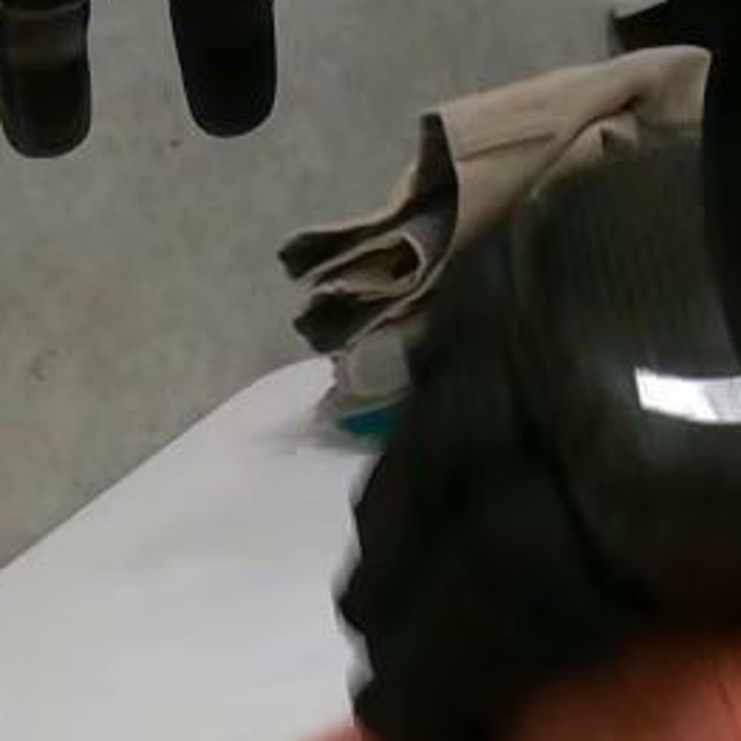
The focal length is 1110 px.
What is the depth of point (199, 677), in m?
0.49
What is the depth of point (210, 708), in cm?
46.2
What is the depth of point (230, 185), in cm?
97.2
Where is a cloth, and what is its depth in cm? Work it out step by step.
Position in the image: (369, 270)
Edge pixels: (311, 346), (633, 53)
Span in the image = sqrt((633 - 311)^2 + (346 - 53)^2) = 435 px
Actual span: about 23.0 cm
Depth = focal length * actual span / span in the image = 1110 * 23.0 / 435 = 58.7 cm
